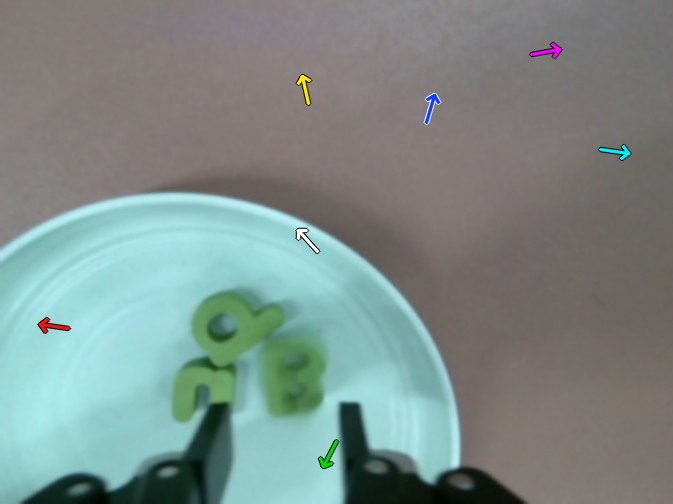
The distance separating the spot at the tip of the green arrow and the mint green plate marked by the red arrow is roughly 12.6 centimetres.
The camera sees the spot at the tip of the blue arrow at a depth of 18.1 centimetres.
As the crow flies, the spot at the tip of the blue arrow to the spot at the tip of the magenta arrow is 4.9 centimetres.
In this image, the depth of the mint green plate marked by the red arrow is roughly 17.8 centimetres.
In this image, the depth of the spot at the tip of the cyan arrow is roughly 19.0 centimetres.
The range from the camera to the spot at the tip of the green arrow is 20.0 centimetres.
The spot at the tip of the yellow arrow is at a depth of 17.6 centimetres.
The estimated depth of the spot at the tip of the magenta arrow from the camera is 18.1 centimetres.
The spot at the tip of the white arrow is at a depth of 16.0 centimetres.
